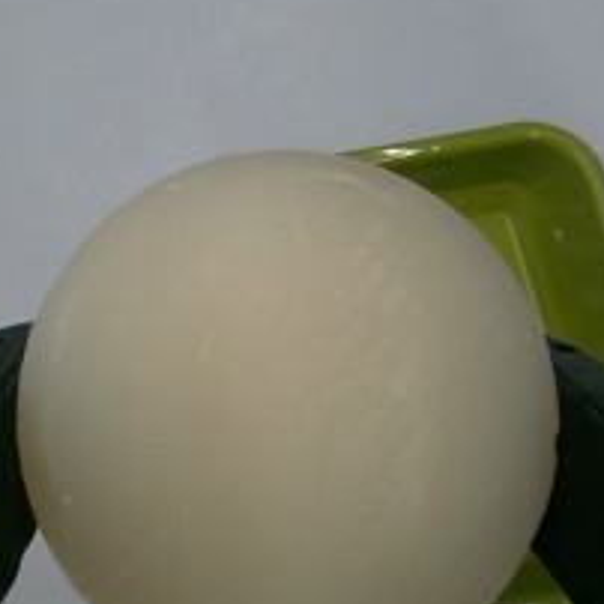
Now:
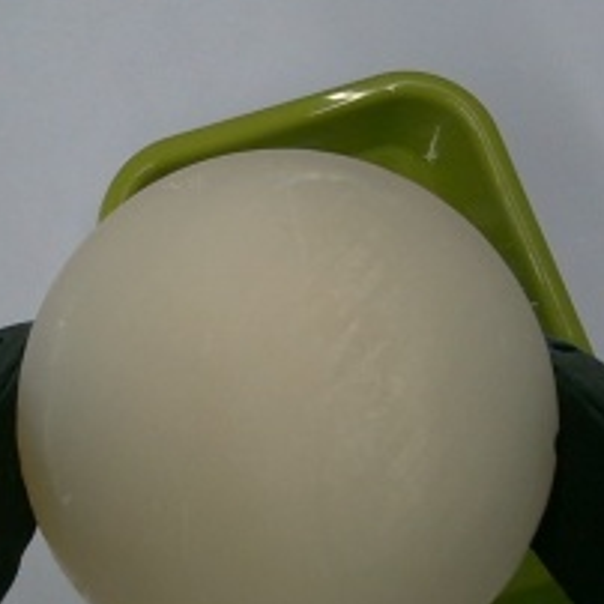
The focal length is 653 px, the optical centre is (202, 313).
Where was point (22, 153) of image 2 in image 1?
[182, 156]
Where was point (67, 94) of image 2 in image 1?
[225, 110]
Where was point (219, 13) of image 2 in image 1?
[360, 58]
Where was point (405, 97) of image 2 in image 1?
[522, 143]
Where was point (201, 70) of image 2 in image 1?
[341, 103]
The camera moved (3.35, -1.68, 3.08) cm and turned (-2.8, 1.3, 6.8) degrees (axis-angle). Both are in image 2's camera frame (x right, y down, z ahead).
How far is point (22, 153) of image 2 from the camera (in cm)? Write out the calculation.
In image 1: (182, 156)
Lens distortion: small
Without the rotation = (182, 156) rotated by (2.8, -1.3, -6.8) degrees = (146, 126)
Disparity in x = 146 - 22 = 124 px
Pixels from centre = 146 - 202 = -56 px
Depth = (focal length * move right - pixels from centre * move ahead) / disparity = (653 * 3.35 - (-56) * 3.08) / 124 = (2187.55 - (-172.48)) / 124 = 2360.03 / 124 = 19.0 cm
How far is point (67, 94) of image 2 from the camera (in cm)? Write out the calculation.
In image 1: (225, 110)
Lens distortion: small
Without the rotation = (225, 110) rotated by (2.8, -1.3, -6.8) degrees = (184, 74)
Disparity in x = 184 - 67 = 117 px
Pixels from centre = 184 - 202 = -18 px
Depth = (focal length * move right - pixels from centre * move ahead) / disparity = (653 * 3.35 - (-18) * 3.08) / 117 = (2187.55 - (-55.44)) / 117 = 2242.99 / 117 = 19.2 cm
